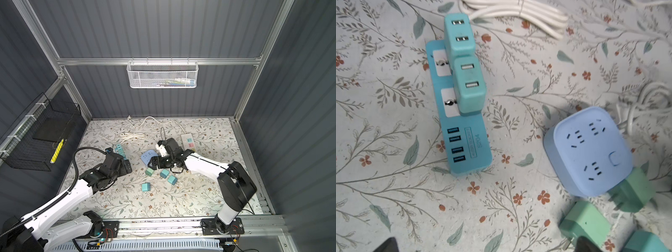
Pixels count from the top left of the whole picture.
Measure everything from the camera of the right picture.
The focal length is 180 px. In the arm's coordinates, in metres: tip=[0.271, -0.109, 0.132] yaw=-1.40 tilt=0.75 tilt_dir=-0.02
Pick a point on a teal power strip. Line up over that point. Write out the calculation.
Teal power strip: at (465, 146)
Where the gripper would land: (466, 221)
Gap right in the image ≈ -0.006 m
Gap up in the image ≈ 0.077 m
Image right, in the arm's axes = (cos(yaw), sin(yaw)) = (cos(-1.40), sin(-1.40)) = (0.170, -0.985)
Image up, in the arm's axes = (-sin(yaw), cos(yaw)) = (0.985, 0.170)
Move = gap right × image right + gap up × image up = -0.006 × (0.170, -0.985) + 0.077 × (0.985, 0.170) = (0.075, 0.019) m
New position = tip + move = (0.271, -0.109) + (0.075, 0.019) = (0.346, -0.090) m
Length of the move = √(0.075² + 0.019²) = 0.077 m
Lined up to begin with (within 0.02 m)? 0.077 ≥ 0.02, so no
